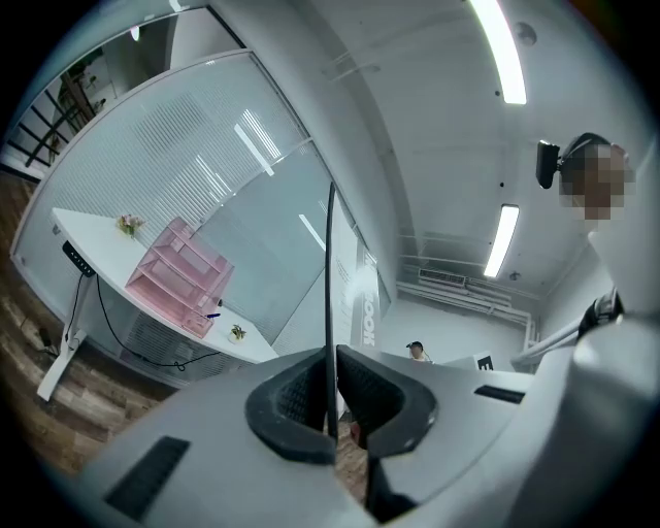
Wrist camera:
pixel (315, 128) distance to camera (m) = 1.24
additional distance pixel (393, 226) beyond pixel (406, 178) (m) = 0.69
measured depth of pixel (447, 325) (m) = 2.52
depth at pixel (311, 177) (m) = 1.36
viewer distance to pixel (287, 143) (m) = 1.11
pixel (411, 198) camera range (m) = 2.23
